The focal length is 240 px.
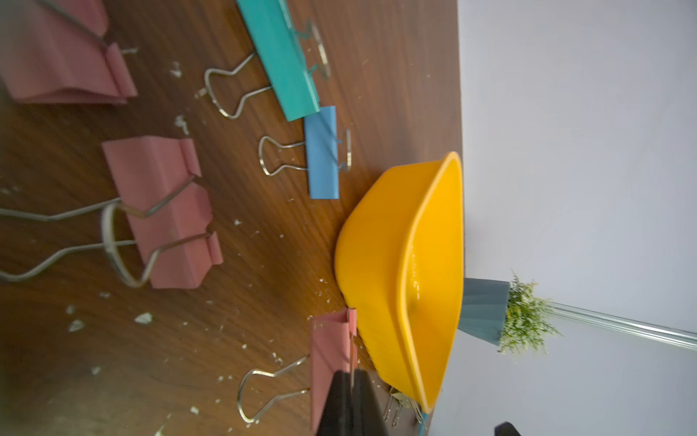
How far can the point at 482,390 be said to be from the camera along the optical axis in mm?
698

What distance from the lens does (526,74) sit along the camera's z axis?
0.416 meters

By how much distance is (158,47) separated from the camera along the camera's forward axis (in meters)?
0.093

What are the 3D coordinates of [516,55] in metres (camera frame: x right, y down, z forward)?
(0.278, -0.282, 0.407)

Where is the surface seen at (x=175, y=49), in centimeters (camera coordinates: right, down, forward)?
(-6.9, -7.0, 9.8)

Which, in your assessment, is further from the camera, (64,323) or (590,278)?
(590,278)

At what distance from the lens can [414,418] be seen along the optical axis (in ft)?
1.601

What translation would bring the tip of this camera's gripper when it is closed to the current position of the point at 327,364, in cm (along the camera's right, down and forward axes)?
(-1.0, 0.5, 1.7)

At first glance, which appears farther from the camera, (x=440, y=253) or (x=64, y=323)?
(x=440, y=253)

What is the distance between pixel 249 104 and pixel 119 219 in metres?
0.075

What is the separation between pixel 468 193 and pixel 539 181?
0.473 feet

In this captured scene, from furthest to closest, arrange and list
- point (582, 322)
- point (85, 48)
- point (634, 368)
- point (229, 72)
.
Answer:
point (582, 322), point (634, 368), point (229, 72), point (85, 48)

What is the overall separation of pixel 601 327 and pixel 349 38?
3.206 ft

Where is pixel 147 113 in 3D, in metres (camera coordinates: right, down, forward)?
(-0.077, -0.044, 0.093)

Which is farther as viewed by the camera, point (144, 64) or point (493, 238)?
point (493, 238)

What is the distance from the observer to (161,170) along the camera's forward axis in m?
0.084

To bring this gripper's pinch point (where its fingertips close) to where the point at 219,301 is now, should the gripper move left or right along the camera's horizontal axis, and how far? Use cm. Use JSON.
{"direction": "left", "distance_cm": 6.7}

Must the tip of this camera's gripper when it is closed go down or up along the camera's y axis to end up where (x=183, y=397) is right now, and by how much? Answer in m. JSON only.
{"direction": "down", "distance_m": 0.021}

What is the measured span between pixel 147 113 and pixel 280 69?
0.064m

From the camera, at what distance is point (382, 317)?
0.578 feet

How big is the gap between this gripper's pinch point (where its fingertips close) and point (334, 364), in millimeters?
18

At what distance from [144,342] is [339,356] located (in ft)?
0.268

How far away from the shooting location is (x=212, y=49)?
0.109m

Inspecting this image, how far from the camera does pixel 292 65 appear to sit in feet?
0.409

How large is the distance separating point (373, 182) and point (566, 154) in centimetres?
47.2

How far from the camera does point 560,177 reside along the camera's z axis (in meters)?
0.505

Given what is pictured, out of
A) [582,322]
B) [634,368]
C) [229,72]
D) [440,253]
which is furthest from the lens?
[582,322]
